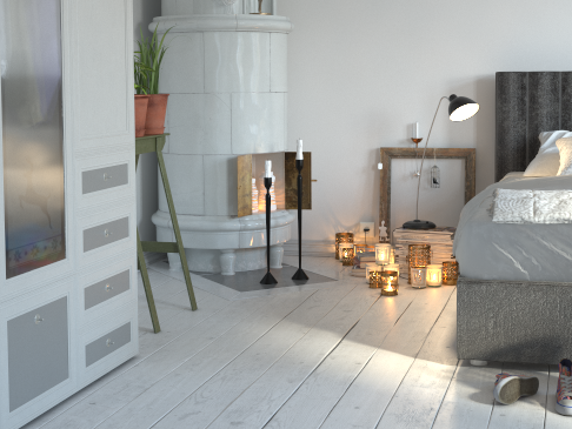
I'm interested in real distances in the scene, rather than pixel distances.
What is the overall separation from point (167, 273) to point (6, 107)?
2174 millimetres

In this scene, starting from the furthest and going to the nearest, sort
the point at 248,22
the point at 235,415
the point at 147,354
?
1. the point at 248,22
2. the point at 147,354
3. the point at 235,415

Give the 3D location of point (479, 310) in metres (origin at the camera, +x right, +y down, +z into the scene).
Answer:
(0.67, 0.33, 3.62)

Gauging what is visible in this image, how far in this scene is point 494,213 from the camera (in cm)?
359

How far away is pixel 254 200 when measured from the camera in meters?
5.48

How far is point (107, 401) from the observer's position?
333cm

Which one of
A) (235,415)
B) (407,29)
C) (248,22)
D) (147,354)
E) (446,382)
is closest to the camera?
(235,415)

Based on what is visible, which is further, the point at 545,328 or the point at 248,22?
the point at 248,22

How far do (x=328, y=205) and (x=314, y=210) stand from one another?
0.09m

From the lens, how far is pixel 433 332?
420cm

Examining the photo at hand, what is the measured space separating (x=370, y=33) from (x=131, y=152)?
2435 mm

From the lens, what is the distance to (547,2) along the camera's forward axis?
18.1 feet

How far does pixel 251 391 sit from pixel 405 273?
2187 millimetres

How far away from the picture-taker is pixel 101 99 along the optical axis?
3.50 meters

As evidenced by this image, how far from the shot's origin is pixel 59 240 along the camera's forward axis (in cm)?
357

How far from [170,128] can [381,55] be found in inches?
50.3

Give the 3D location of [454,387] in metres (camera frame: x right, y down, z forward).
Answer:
(0.55, 0.56, 3.45)

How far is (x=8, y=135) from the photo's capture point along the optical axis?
11.4 feet

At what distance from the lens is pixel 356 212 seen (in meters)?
5.95

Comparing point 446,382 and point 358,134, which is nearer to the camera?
point 446,382

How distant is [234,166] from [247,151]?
0.34 feet

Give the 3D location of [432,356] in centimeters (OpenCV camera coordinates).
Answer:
(53, 52, 383)
